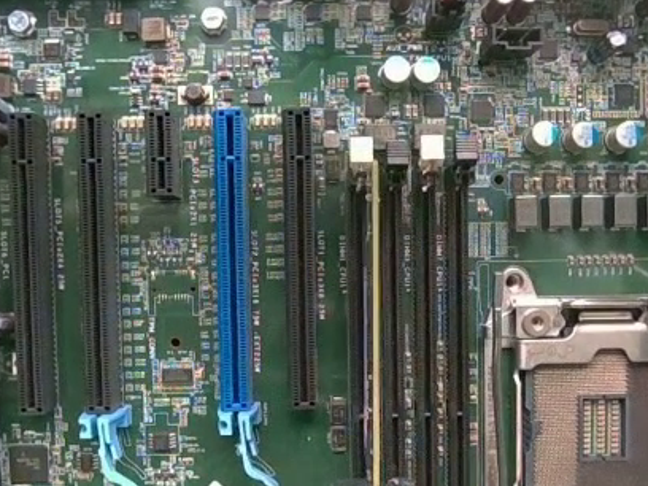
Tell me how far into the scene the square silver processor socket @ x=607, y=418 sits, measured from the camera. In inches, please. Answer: It's 7.7in away.
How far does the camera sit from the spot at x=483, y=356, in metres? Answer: That's 0.198m.
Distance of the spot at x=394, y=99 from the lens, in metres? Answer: 0.201m.
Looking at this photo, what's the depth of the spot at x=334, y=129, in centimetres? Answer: The depth is 20.0cm.
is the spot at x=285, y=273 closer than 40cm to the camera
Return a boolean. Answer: True
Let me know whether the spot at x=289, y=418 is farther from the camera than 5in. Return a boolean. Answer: True
